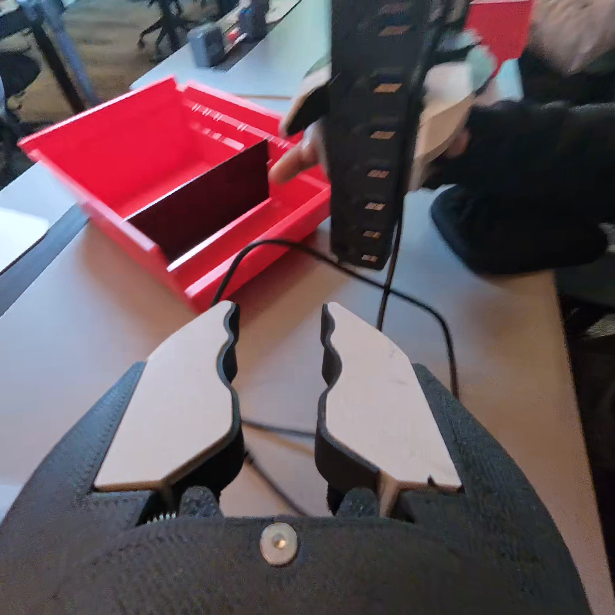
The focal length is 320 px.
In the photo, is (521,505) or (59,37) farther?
(59,37)

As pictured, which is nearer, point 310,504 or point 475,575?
point 475,575

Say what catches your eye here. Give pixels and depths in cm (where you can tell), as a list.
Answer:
- hub [369,122]: 18.5 cm
- thinner black cord [438,316]
- black divider [206,200]: 35.3 cm
- red bin [133,155]: 43.2 cm

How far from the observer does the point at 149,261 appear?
284 millimetres

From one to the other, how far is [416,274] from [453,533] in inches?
12.66

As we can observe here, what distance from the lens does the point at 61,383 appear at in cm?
27.3

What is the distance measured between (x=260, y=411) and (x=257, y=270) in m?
0.137

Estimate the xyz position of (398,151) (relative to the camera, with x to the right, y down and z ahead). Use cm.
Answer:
(4.9, -8.6, 18.8)

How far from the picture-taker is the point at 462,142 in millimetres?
241

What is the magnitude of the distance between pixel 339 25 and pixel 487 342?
26.4 cm

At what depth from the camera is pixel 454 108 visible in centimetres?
17.5

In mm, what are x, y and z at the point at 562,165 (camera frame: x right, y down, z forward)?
(227, -126, 318)

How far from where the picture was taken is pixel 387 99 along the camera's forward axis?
0.175m

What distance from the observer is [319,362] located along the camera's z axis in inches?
11.40

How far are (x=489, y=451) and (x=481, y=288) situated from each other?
307mm

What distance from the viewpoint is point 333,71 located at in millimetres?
177

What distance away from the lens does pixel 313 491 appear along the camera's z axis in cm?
22.5

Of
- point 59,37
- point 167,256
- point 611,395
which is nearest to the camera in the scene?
point 611,395
